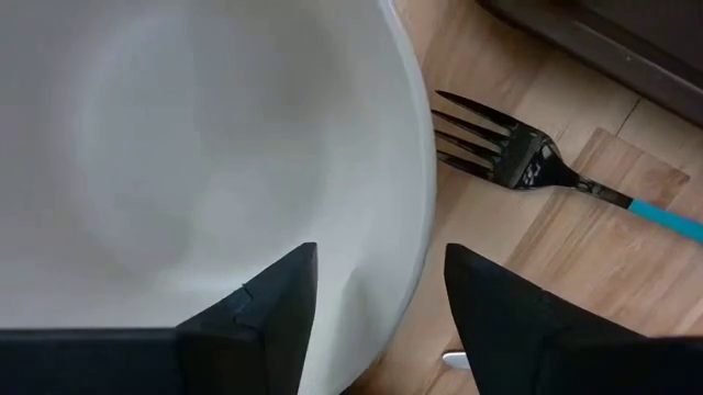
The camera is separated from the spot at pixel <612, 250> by 5.9 in.
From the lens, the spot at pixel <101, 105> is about 5.8 in away.
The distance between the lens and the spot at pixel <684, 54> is 5.0 in.
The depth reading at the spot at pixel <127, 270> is 6.3 in.
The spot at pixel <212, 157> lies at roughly 5.9 in from the camera.
